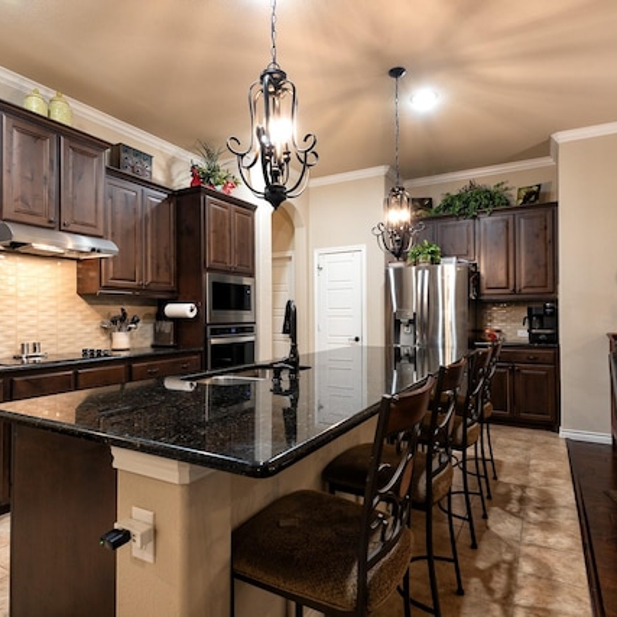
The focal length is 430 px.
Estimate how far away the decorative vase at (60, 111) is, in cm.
316.2
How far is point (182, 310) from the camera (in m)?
3.986
